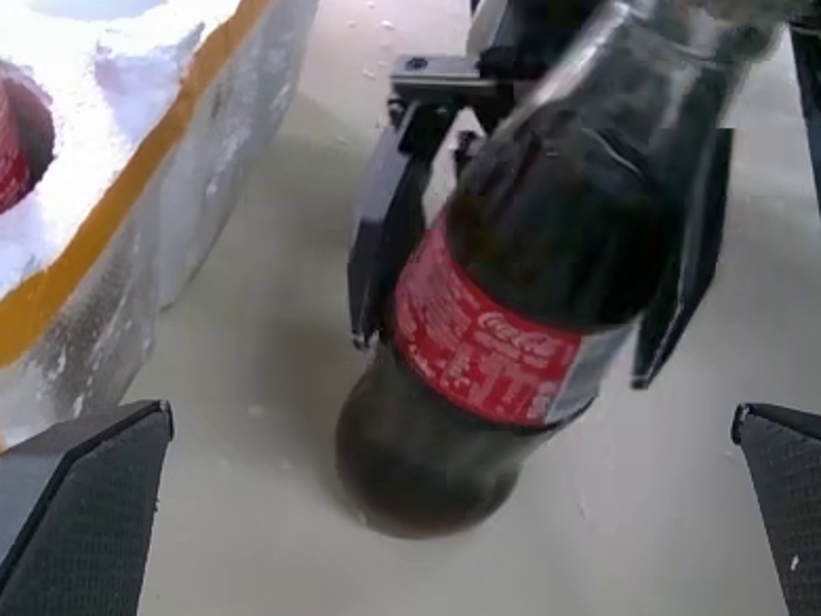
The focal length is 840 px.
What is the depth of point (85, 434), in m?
0.084
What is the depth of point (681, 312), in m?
0.181
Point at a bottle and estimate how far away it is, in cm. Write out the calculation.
Location: (554, 242)
Edges: (473, 159), (664, 274)
Span in the image = √((664 - 473)² + (274 - 159)²) = 223 px
Real span ≈ 4.3 cm
Depth = focal length · real span / span in the image = 840 · 4.3 / 223 = 16.2 cm
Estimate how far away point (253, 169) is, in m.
0.305
